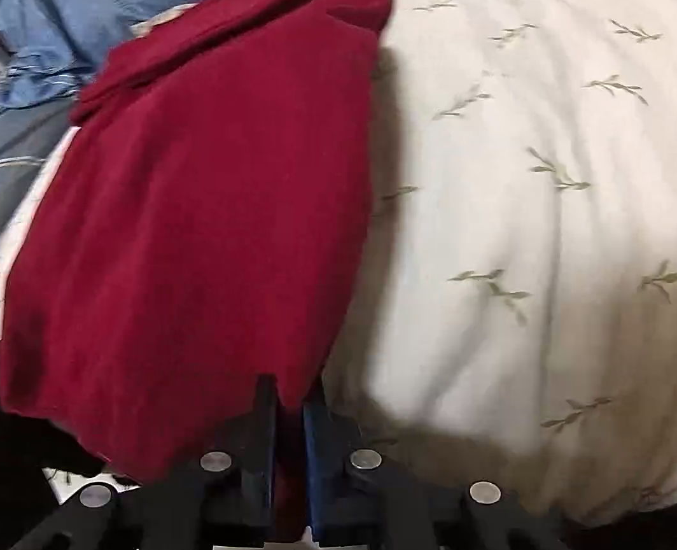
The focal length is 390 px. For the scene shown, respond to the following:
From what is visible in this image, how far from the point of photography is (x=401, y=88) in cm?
15.7

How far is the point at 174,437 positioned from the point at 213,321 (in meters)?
0.042

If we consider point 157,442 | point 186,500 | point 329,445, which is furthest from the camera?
point 157,442

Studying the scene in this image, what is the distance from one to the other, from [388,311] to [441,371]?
26 mm

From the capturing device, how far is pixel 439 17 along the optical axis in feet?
0.528

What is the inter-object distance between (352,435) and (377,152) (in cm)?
10.9

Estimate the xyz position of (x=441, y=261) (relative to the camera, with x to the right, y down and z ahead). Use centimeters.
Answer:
(3.3, -0.4, 12.3)

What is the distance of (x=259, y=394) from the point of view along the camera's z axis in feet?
0.334

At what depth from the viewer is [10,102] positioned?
1.499ft

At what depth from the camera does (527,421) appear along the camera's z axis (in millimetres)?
101

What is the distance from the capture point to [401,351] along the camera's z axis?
120mm

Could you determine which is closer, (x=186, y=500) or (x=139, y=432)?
(x=186, y=500)

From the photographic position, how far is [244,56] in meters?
0.175

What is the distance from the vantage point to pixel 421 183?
13.7 cm

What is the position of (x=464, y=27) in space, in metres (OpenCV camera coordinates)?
(0.064, -0.115, 0.151)

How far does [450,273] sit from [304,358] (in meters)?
0.052

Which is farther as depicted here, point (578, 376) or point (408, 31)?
point (408, 31)

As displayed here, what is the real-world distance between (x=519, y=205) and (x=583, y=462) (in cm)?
8.3

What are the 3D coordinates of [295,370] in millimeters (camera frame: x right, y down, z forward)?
(-12, 28, 111)

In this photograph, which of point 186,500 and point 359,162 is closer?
point 186,500

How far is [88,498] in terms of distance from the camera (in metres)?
0.056

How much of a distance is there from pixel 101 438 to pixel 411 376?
114 mm

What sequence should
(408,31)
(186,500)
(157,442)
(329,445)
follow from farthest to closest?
(408,31) → (157,442) → (329,445) → (186,500)
